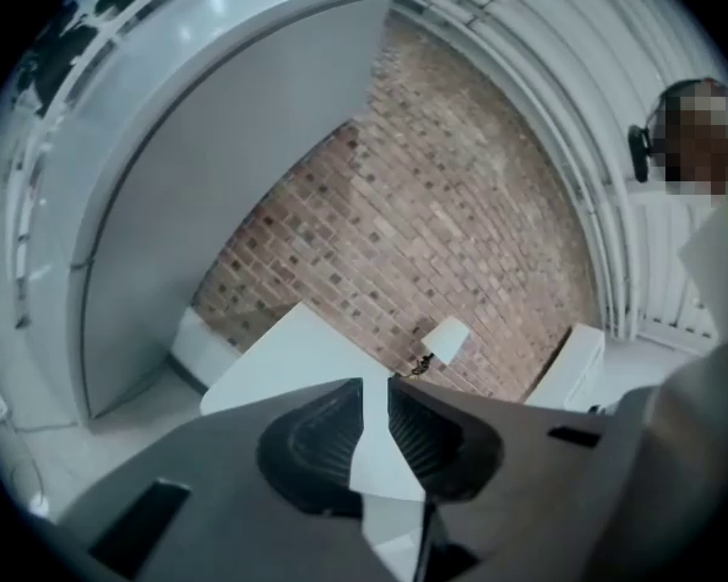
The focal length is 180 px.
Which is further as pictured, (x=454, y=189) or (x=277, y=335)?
(x=454, y=189)

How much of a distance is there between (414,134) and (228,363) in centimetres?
139.7

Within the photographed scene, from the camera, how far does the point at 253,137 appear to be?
333 mm

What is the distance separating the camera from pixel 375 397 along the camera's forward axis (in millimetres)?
545

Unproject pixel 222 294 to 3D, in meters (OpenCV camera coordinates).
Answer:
(-0.623, 0.019, 0.706)

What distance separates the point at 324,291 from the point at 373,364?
384 millimetres

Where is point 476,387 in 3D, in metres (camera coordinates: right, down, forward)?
(0.698, 0.617, 0.974)

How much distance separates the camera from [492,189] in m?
0.76

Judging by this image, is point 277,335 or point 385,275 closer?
point 277,335

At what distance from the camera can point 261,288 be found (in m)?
0.72

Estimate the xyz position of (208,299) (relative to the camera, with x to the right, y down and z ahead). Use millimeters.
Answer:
(-699, 42, 700)

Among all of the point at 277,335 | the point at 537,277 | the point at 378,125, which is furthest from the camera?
the point at 537,277

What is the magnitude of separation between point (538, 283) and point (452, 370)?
792 mm

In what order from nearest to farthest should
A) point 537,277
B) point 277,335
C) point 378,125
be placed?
point 277,335 < point 378,125 < point 537,277

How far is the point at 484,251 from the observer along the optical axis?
2.671 ft

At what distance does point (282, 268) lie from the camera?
0.72 m

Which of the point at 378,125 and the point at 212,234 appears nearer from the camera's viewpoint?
the point at 212,234

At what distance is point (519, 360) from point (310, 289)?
1398 millimetres

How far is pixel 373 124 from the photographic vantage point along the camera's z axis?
0.65m

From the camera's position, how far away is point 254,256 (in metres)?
0.70

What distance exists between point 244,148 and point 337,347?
2.227 feet

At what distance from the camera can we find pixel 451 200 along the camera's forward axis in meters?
0.75

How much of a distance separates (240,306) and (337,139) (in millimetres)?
836
